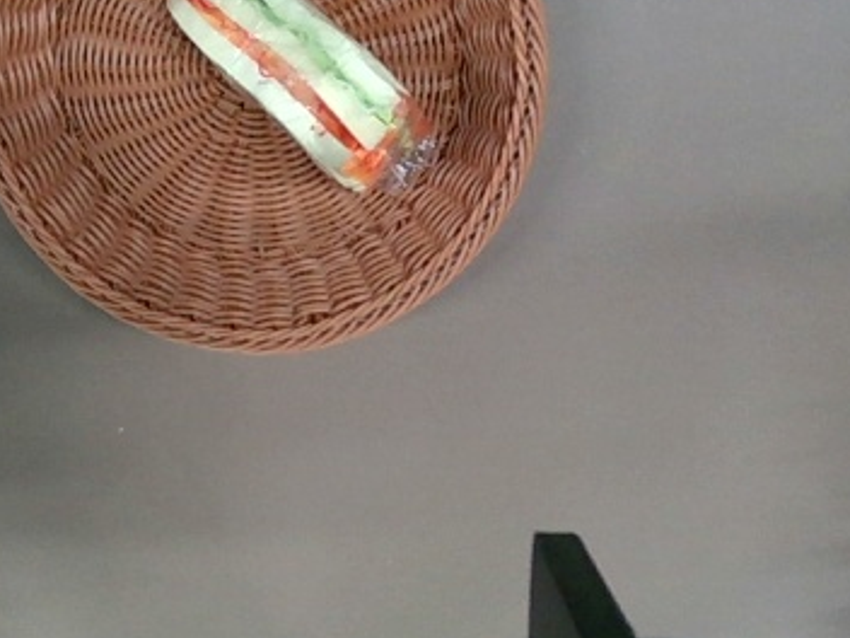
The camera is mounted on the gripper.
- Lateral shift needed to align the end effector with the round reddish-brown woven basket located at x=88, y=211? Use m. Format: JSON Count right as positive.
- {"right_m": -0.121}
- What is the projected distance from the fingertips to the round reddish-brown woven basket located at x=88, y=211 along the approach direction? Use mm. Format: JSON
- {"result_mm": 363}
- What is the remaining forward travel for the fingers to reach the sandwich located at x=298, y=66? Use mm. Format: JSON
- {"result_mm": 276}
